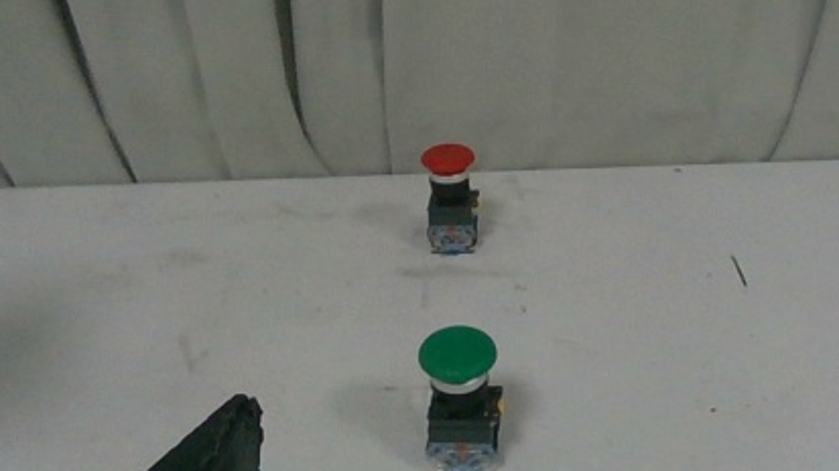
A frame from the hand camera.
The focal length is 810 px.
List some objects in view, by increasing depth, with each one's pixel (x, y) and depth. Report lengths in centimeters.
- green push button: [456, 354]; 39.3 cm
- red push button: [439, 159]; 57.9 cm

